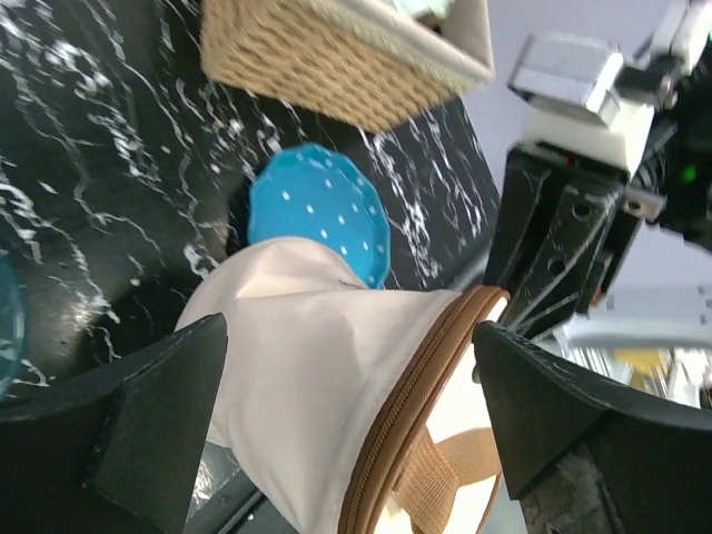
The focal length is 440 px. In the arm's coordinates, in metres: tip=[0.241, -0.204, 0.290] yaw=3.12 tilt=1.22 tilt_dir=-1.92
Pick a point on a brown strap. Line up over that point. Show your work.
Brown strap: pixel (428, 472)
Going straight down, the gripper lands at: (125, 350)
Error right in the image ≈ 0.050 m
Error up in the image ≈ -0.055 m
Image right, in the arm's axes = (cos(yaw), sin(yaw)) = (cos(3.12), sin(3.12)) = (-1.000, 0.022)
Image up, in the arm's axes = (-sin(yaw), cos(yaw)) = (-0.022, -1.000)
Move = error right · image right + error up · image up = 0.050 · (-1.000, 0.022) + (-0.055) · (-0.022, -1.000) = (-0.049, 0.056) m
New position = tip + move = (0.241, -0.204) + (-0.049, 0.056) = (0.192, -0.148) m
Distance to move = √((-0.049)² + 0.056²) = 0.074 m
Already lined up (within 0.02 m)? 0.074 ≥ 0.02, so no
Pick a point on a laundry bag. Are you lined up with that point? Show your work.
Laundry bag: pixel (349, 405)
Going straight down, the gripper lands at: (125, 350)
Error right in the image ≈ 0.019 m
Error up in the image ≈ -0.028 m
Image right, in the arm's axes = (cos(yaw), sin(yaw)) = (cos(3.12), sin(3.12)) = (-1.000, 0.022)
Image up, in the arm's axes = (-sin(yaw), cos(yaw)) = (-0.022, -1.000)
Move = error right · image right + error up · image up = 0.019 · (-1.000, 0.022) + (-0.028) · (-0.022, -1.000) = (-0.018, 0.028) m
New position = tip + move = (0.241, -0.204) + (-0.018, 0.028) = (0.223, -0.176) m
Distance to move = √((-0.018)² + 0.028²) = 0.033 m
Lined up (within 0.02 m)? 0.033 ≥ 0.02, so no
